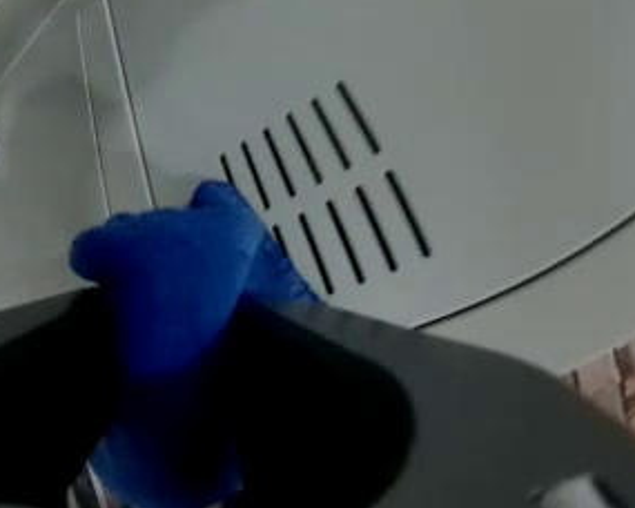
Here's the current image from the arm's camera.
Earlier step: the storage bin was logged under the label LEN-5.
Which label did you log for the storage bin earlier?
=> LEN-5
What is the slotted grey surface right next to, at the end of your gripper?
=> A blue cloth
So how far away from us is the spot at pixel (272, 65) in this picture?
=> 12.1 cm
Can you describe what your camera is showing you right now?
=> A bunched blue cloth is at my dark gripper, against a pale grey surface with two rows of dark slots and a curved seam.
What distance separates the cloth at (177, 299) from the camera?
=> 8.2 cm
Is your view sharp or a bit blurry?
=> A bit blurry
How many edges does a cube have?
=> Twelve
